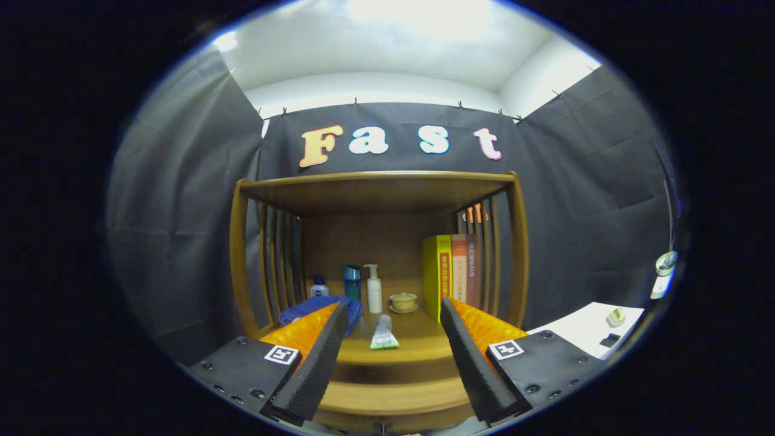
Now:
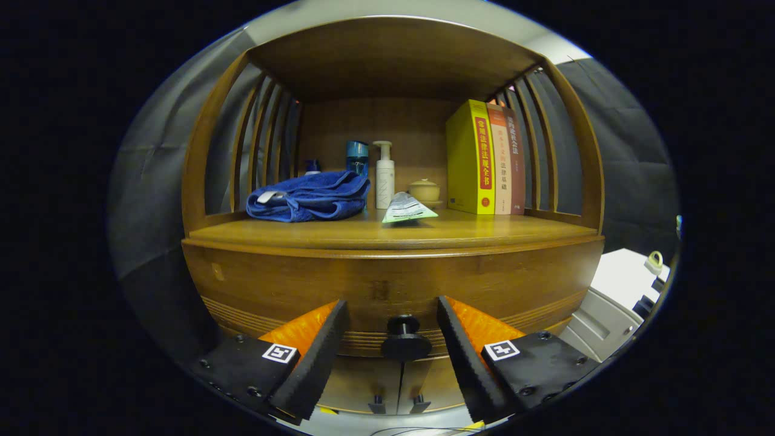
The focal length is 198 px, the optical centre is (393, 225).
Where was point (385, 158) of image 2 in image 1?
[373, 278]
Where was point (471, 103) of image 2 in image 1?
[438, 238]
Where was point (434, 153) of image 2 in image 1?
[412, 266]
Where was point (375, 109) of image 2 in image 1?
[364, 227]
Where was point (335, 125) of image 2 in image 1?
[332, 242]
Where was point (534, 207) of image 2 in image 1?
hidden
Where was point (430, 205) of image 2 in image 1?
[407, 312]
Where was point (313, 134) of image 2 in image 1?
[315, 248]
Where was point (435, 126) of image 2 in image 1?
[413, 241]
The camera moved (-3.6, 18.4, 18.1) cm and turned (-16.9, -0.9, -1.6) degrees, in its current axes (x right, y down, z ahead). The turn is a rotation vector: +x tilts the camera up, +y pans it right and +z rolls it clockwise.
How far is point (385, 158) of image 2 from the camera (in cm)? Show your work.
Same point in image 1: (373, 278)
Lens distortion: too large to triangulate
Depth by eye ~ 45.2 cm
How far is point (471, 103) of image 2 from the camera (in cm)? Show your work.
Same point in image 1: (438, 238)
Lens distortion: too large to triangulate
Depth by eye ~ 30.9 cm
